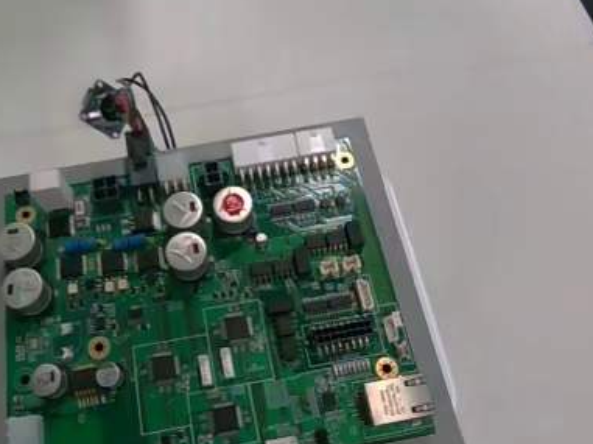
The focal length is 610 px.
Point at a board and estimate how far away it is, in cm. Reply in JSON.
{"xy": [266, 351], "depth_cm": 26.3}
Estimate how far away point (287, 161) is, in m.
0.292
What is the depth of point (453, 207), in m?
0.442
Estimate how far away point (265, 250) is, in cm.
28.1
